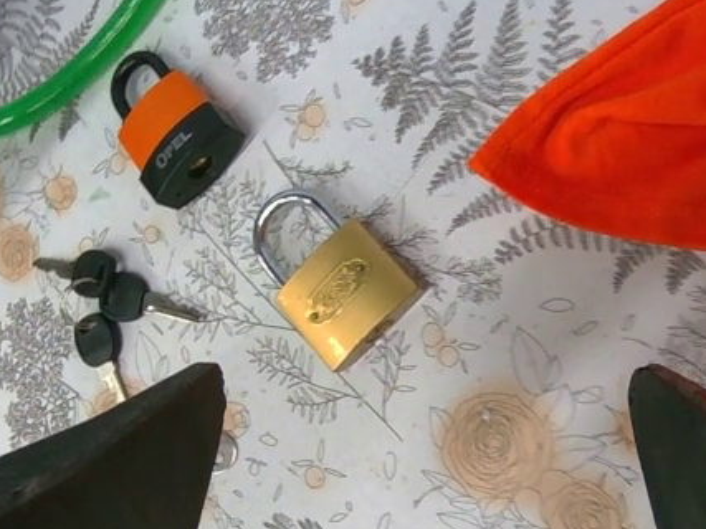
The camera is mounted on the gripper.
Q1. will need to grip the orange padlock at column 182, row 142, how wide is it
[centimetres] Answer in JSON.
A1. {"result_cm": 4.2}

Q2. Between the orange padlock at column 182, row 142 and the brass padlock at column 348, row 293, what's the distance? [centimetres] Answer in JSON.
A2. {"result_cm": 9.5}

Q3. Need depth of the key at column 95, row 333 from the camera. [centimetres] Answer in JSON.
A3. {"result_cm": 32.3}

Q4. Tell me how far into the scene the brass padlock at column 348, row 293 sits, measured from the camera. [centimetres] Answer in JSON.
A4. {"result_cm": 27.4}

